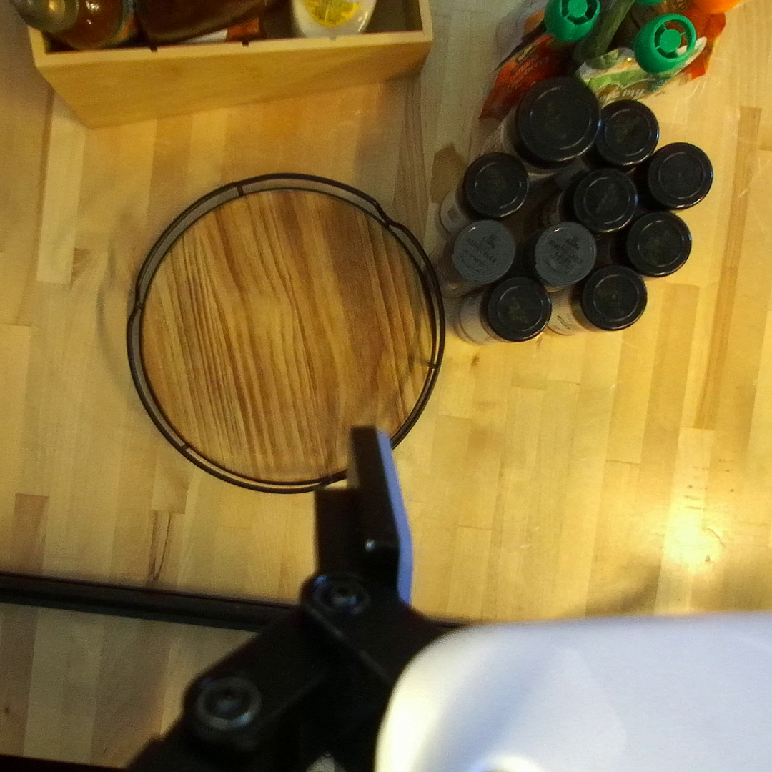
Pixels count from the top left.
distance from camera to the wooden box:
528 mm
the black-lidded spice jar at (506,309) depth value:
500 mm
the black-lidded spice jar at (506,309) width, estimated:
39 mm
